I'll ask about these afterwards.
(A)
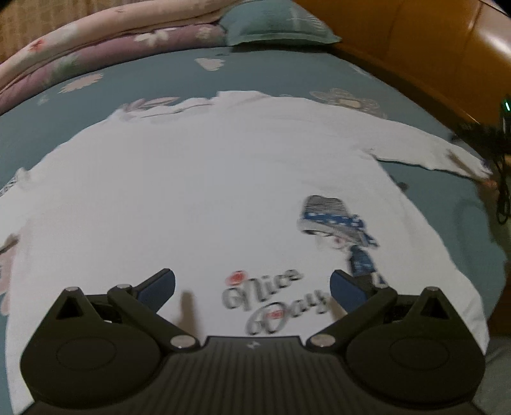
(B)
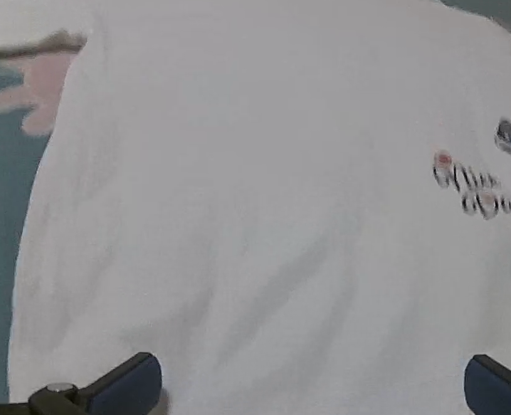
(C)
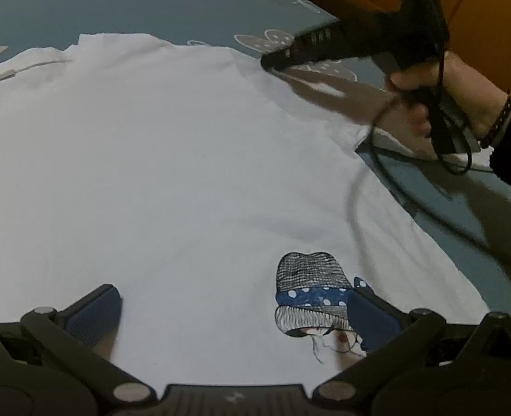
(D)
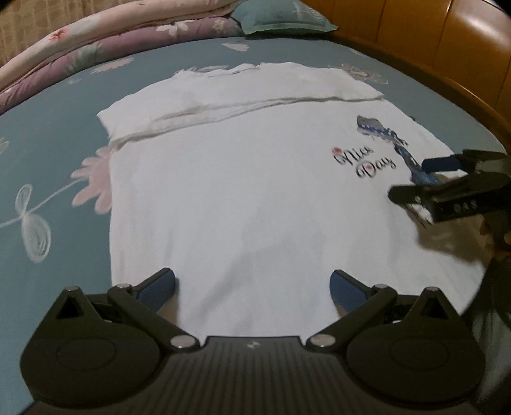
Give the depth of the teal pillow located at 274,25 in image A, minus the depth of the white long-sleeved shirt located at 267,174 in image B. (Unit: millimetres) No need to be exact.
347 millimeters
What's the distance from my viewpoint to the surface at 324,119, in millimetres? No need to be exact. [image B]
263 millimeters
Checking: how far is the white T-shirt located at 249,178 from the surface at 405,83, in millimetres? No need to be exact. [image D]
594 millimeters
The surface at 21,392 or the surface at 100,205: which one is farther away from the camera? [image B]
the surface at 100,205
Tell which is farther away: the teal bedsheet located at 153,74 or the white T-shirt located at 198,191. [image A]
the teal bedsheet
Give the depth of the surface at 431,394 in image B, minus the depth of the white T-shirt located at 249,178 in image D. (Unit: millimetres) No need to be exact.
-34 millimeters
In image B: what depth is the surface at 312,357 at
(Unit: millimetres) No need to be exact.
165 millimeters
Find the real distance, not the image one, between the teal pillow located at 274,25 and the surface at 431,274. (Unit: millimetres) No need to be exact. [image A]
772 millimeters
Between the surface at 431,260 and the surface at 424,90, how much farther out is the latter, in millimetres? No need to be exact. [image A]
261 millimeters
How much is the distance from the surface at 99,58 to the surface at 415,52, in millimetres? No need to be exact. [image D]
1042 millimeters
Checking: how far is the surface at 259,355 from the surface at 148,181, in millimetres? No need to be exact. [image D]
178 millimeters
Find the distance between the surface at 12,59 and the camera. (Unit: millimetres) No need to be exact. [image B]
247 millimeters
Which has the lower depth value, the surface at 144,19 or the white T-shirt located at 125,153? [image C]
the white T-shirt located at 125,153
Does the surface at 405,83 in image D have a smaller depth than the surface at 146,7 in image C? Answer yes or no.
no
